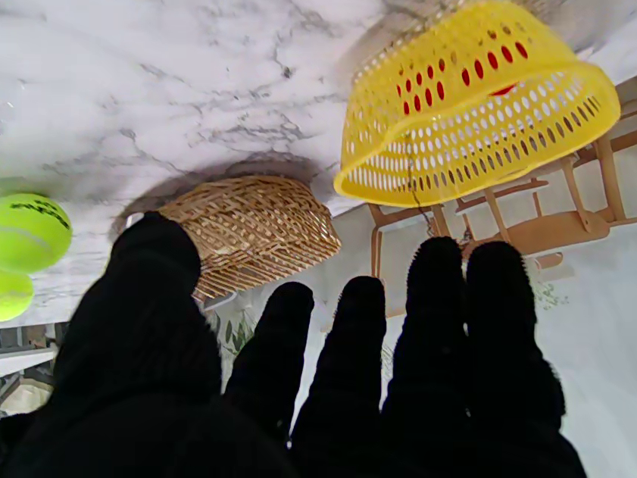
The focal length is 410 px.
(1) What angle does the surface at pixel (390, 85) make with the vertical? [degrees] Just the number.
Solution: 23
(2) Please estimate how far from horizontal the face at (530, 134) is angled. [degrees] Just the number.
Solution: 73
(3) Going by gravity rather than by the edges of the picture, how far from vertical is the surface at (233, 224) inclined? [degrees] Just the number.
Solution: 6
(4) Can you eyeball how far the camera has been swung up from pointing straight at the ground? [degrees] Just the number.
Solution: 77
